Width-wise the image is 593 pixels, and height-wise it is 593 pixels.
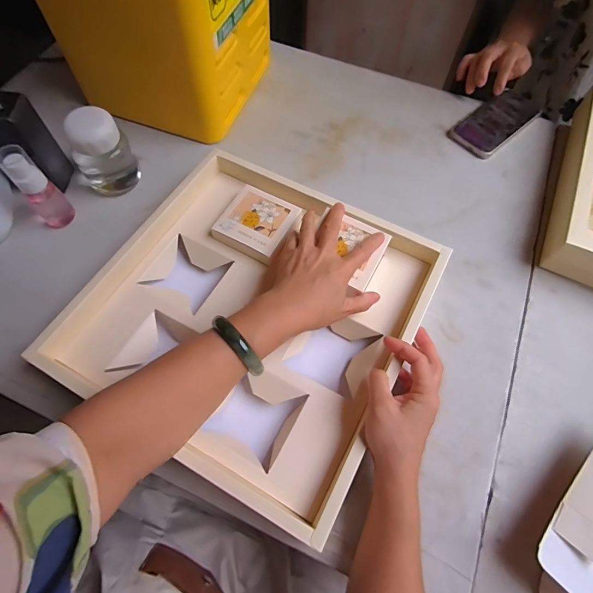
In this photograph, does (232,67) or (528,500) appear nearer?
(528,500)

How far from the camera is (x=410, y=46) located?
1.538m

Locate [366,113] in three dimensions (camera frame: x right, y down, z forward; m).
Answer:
(0.120, -0.314, 0.637)

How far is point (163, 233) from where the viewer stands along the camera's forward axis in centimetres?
48.3

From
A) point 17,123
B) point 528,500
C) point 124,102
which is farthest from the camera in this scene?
point 124,102

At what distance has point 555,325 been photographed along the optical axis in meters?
0.461

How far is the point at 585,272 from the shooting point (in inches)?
18.15

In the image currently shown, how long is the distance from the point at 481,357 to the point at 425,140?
370 millimetres

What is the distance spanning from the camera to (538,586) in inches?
13.58

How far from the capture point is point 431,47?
150.8cm

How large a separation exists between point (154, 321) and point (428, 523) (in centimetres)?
36.5

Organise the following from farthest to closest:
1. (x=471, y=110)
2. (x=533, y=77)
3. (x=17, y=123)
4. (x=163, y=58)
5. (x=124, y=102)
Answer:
1. (x=533, y=77)
2. (x=471, y=110)
3. (x=124, y=102)
4. (x=163, y=58)
5. (x=17, y=123)

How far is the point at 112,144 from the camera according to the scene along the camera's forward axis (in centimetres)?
48.2

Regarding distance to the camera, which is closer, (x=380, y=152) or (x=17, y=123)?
(x=17, y=123)

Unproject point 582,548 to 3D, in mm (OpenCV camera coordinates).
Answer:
(249, 220, 324)

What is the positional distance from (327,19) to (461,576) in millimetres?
1858

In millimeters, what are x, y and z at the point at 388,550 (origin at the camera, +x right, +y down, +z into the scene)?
(78, 214, 313)

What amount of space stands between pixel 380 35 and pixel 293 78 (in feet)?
3.857

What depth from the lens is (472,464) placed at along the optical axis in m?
0.398

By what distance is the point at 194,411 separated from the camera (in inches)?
12.30

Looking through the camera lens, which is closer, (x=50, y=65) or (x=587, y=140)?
(x=587, y=140)

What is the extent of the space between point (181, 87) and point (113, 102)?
0.118 metres

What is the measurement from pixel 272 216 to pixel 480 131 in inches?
15.47
